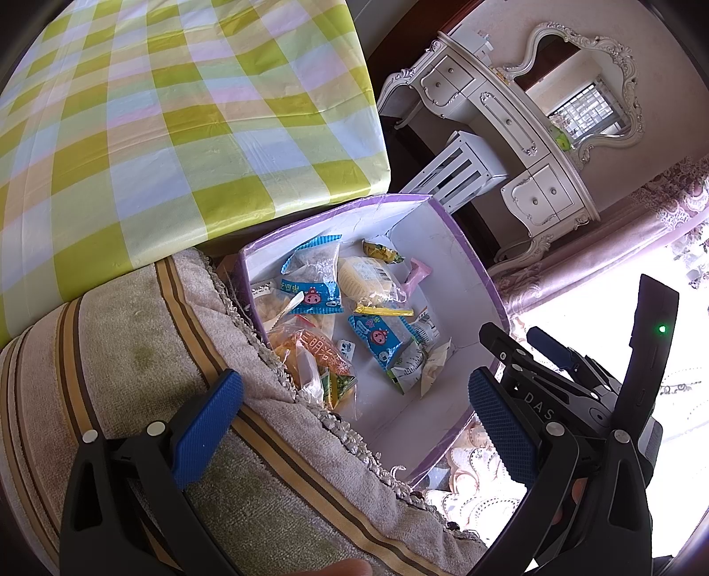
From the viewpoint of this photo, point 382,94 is 1.192 meters away.
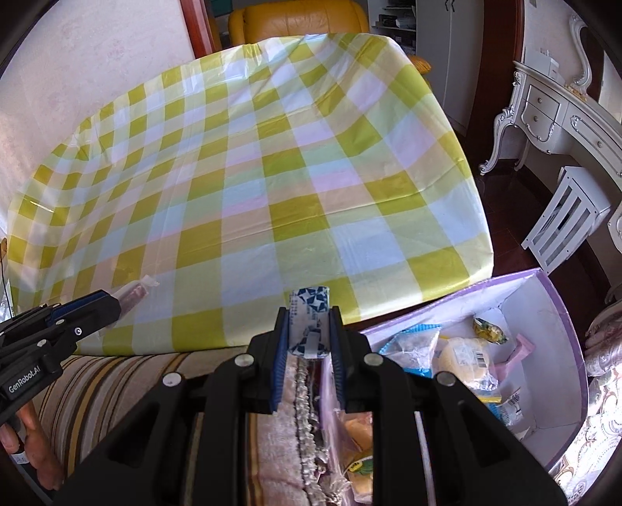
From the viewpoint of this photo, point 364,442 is 0.190 meters away.
